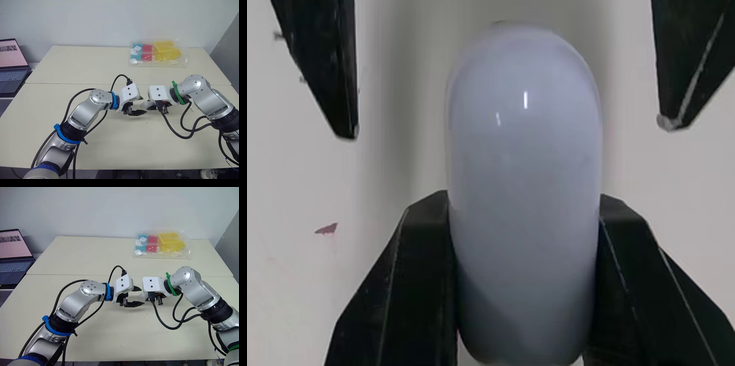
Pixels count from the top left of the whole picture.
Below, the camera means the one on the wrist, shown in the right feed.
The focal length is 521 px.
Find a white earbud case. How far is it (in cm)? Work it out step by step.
Position in the image: (522, 138)
Edge pixels: (449, 202), (599, 202)
Size in pixels = 599 - 449 = 150 px
True size: about 2.0 cm
Depth = focal length * true size / size in pixels = 521 * 2.0 / 150 = 6.9 cm
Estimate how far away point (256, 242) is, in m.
0.156
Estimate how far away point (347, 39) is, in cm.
7.5
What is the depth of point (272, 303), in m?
0.154
